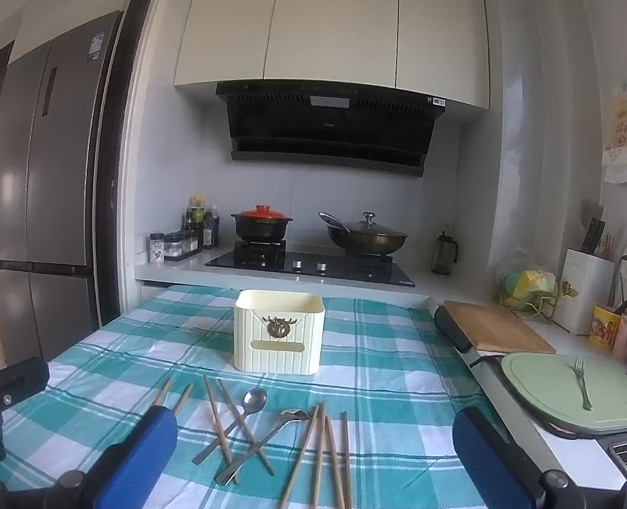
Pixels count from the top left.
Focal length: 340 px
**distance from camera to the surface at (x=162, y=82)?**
Close to 108.4 centimeters.

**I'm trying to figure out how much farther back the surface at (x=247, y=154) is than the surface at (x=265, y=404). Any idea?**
That's about 101.7 centimeters.

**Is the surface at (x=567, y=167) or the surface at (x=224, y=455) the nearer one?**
The closer one is the surface at (x=224, y=455).

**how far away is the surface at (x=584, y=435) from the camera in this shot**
About 30.3 centimeters.

